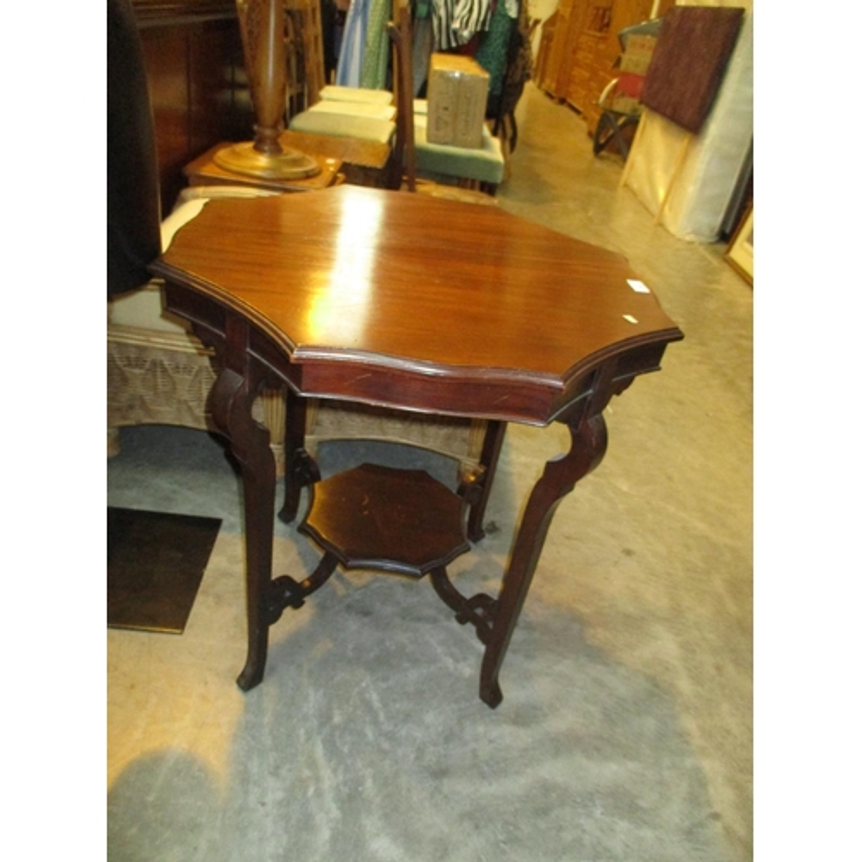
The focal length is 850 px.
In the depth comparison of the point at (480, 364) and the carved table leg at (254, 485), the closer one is the point at (480, 364).
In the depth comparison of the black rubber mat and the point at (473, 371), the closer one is the point at (473, 371).
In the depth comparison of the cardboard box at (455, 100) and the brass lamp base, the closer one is the brass lamp base.
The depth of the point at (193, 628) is 1.61 metres.
